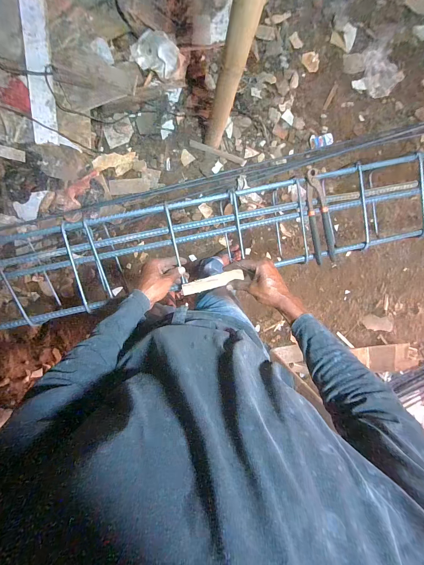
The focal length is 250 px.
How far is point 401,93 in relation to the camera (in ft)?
4.412

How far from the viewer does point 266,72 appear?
1.304 meters

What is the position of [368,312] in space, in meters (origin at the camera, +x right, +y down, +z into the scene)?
(0.845, 0.160, 1.369)

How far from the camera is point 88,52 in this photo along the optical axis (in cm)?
119.8

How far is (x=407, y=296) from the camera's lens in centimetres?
136.1

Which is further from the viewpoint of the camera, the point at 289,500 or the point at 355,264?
the point at 355,264

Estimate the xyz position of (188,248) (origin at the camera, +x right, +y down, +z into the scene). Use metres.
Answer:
(-0.125, -0.178, 1.337)

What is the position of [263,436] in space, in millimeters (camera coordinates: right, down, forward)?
(47, 141, 231)

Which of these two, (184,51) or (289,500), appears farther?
(184,51)

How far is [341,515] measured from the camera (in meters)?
0.188

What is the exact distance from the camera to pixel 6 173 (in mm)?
1189

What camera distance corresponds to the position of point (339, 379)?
427 mm

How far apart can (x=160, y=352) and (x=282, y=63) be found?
162.6 centimetres

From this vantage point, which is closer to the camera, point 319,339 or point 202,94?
point 319,339

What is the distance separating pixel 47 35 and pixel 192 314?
1.492 m

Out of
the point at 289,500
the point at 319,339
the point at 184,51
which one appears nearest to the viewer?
the point at 289,500

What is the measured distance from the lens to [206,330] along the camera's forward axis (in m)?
0.417

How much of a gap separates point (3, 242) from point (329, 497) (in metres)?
1.653

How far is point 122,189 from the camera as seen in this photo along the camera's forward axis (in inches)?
51.38

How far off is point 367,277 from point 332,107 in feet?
3.001

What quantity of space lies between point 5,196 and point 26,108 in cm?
41.3

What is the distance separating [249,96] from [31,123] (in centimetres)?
104.9

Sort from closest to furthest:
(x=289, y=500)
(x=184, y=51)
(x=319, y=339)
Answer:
(x=289, y=500), (x=319, y=339), (x=184, y=51)
